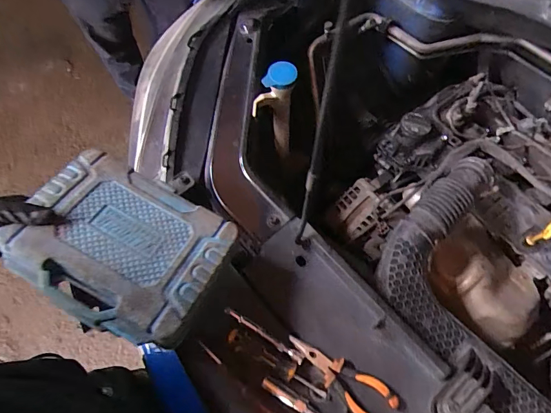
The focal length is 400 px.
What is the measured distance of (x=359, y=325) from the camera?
1.811 feet

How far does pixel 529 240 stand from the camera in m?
0.696

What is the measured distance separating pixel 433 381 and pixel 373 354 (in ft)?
0.265

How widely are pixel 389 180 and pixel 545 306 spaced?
36.4 centimetres

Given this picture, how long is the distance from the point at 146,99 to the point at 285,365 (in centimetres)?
51.1

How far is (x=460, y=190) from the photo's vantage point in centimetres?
64.1

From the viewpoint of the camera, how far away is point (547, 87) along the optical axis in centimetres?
96.0

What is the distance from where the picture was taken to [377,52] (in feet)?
3.018

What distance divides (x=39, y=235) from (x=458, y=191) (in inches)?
23.42

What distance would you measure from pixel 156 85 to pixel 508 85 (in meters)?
0.834

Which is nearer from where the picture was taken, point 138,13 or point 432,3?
point 432,3

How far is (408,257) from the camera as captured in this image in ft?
2.014

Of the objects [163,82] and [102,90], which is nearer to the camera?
[163,82]

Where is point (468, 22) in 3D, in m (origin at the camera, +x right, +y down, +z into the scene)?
(0.397, -0.379, 0.833)

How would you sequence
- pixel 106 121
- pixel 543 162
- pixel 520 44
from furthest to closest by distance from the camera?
1. pixel 106 121
2. pixel 520 44
3. pixel 543 162

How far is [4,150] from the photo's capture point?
1619 millimetres

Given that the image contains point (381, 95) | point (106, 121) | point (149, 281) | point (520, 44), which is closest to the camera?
point (149, 281)

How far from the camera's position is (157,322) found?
0.439 metres

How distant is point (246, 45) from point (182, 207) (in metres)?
0.380

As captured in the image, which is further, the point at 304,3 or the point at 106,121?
the point at 106,121

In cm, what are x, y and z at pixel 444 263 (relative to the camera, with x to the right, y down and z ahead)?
(31.5, 10.7, 74.9)

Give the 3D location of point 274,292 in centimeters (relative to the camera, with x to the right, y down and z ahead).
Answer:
(-0.1, 12.6, 58.4)

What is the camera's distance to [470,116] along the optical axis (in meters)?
0.789
